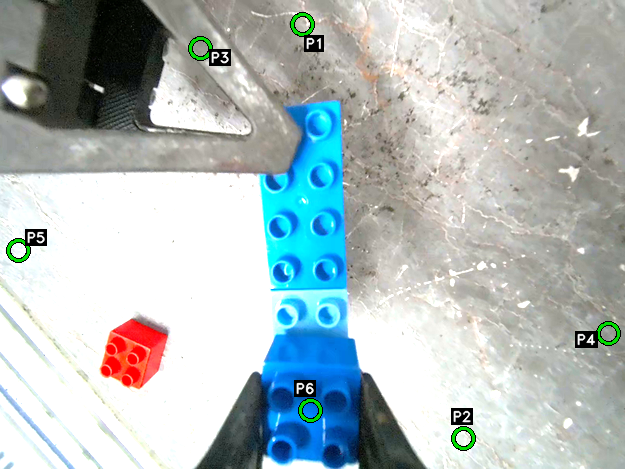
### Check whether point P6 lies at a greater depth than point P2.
No

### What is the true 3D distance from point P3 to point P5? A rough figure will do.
10 in

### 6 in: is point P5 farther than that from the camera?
Yes

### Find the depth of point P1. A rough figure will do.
6 in

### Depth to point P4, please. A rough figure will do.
7 in

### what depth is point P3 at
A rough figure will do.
3 in

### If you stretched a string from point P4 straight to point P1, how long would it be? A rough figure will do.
11 in

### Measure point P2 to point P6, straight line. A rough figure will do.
7 in

